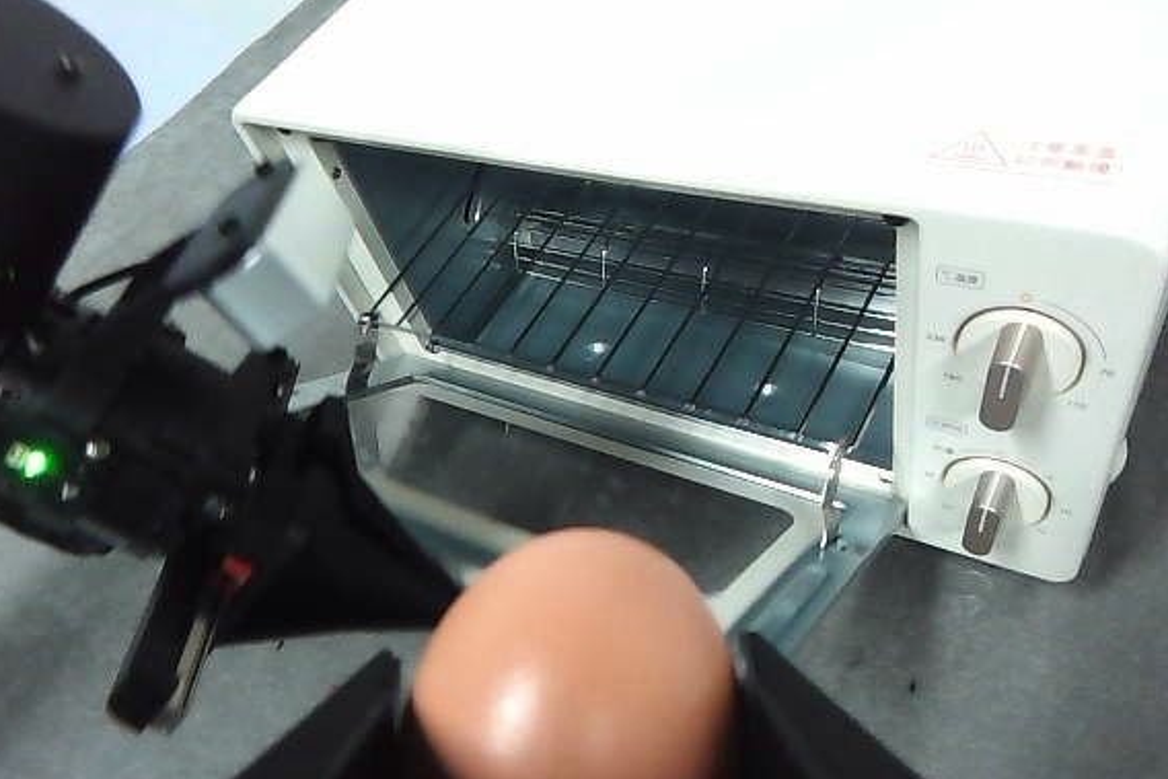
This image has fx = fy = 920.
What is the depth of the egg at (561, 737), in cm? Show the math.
Real size ≈ 3.7 cm
Opposite edges: (402, 737), (731, 737)
Apparent size = 731 − 402 = 329 px
Distance from the camera = focal length × real size / apparent size = 920 × 3.7 / 329 = 10.3 cm
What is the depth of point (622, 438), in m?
0.461
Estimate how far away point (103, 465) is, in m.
0.246
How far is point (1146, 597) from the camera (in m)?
0.384
